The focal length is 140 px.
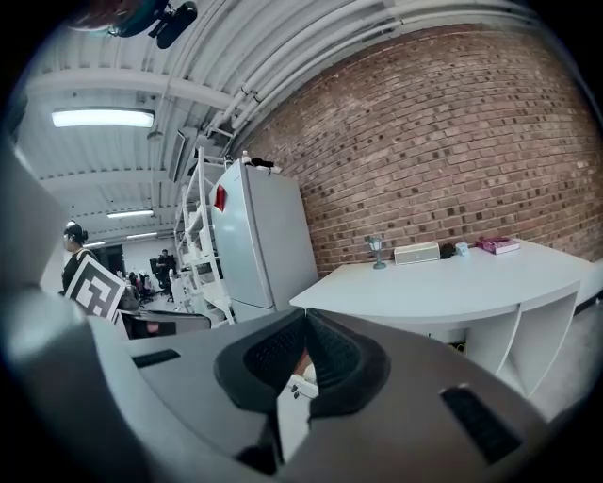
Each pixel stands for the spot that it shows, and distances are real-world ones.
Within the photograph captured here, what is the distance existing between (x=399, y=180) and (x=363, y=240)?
460 millimetres

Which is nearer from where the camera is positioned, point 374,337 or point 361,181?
point 374,337

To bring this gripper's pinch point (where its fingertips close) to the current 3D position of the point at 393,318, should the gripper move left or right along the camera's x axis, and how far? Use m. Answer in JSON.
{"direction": "right", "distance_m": 0.254}

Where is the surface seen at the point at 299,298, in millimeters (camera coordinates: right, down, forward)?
(-28, 265, 627)

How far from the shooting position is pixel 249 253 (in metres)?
0.72

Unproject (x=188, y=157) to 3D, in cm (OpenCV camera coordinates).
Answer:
(-180.6, -129.9, 166.1)

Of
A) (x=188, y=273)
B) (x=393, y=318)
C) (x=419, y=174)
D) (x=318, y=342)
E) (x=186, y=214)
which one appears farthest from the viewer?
(x=188, y=273)

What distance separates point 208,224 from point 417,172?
61.31 inches

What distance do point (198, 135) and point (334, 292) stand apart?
2.37 meters

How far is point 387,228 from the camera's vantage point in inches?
33.45

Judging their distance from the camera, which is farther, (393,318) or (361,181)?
(361,181)

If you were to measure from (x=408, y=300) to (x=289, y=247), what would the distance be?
28.02 inches

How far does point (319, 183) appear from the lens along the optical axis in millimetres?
1092

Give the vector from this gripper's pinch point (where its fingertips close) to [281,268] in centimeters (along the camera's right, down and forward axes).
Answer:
(-13.6, 11.1, 72.5)

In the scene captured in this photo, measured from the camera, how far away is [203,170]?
107.0cm

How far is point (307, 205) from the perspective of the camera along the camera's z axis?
1192 millimetres

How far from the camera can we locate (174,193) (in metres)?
2.74

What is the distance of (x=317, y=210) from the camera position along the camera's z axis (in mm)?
1144

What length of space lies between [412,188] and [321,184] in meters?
0.65

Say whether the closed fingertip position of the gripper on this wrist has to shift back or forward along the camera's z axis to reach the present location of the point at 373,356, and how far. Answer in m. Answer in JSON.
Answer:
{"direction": "back", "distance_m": 0.059}

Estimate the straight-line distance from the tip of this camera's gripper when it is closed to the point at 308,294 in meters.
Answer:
0.58

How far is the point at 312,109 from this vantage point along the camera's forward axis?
1015 millimetres

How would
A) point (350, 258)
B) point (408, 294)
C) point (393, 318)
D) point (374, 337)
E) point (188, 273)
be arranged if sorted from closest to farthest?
point (374, 337), point (393, 318), point (408, 294), point (350, 258), point (188, 273)

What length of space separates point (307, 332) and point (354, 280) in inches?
25.57

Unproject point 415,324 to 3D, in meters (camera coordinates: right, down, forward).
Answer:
(0.305, 0.233, 0.301)

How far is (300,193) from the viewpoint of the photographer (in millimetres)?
1131

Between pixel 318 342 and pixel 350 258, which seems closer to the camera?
pixel 318 342
